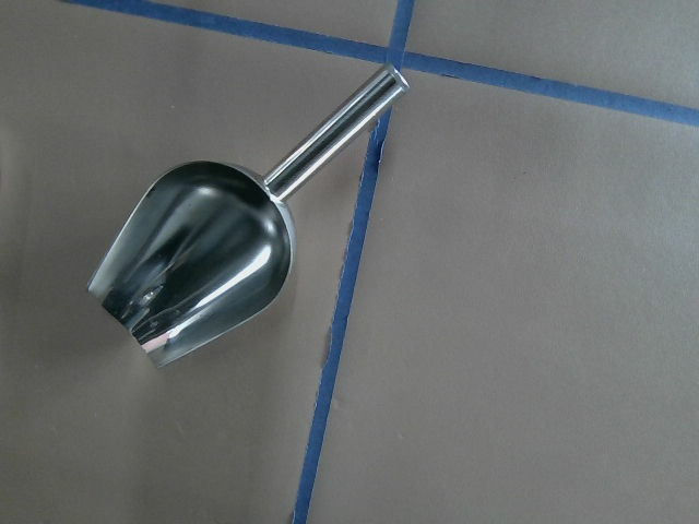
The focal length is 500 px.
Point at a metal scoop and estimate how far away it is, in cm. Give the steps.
Pixel: (202, 257)
Edges: (126, 328), (389, 66)
Size in the image = √((389 - 126)² + (328 - 66)²) = 371 px
Real size ≈ 23.0 cm
Distance = focal length × real size / size in the image = 500 × 23.0 / 371 = 31.0 cm
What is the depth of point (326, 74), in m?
0.317
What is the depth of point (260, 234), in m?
0.297
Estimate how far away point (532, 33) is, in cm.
30.8
